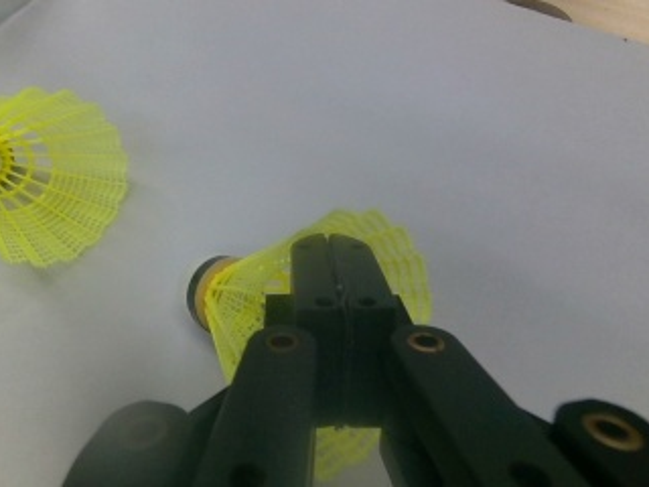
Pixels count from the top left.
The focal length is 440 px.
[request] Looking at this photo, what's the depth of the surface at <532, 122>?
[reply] It's 20.5 centimeters away.
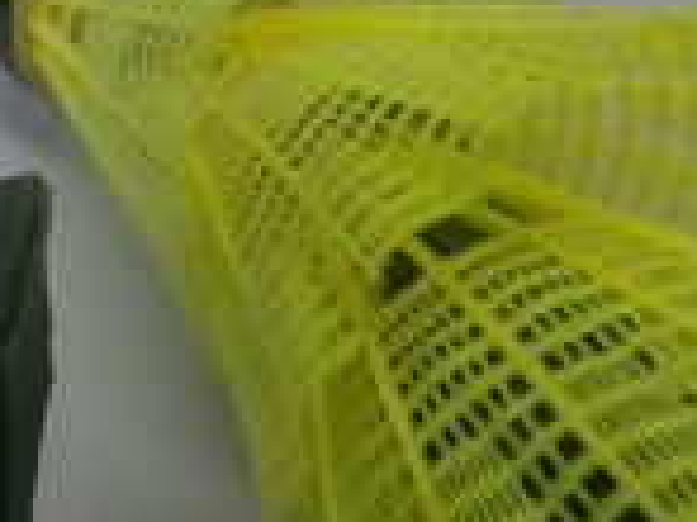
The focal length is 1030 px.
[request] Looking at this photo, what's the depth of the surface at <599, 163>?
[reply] It's 11.8 centimeters away.
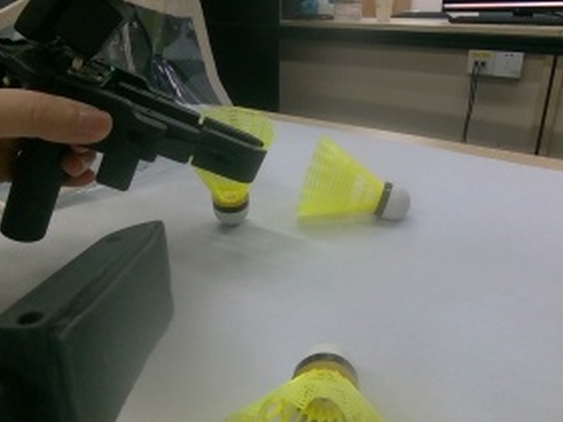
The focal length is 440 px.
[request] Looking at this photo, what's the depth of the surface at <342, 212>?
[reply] It's 33.2 centimeters away.
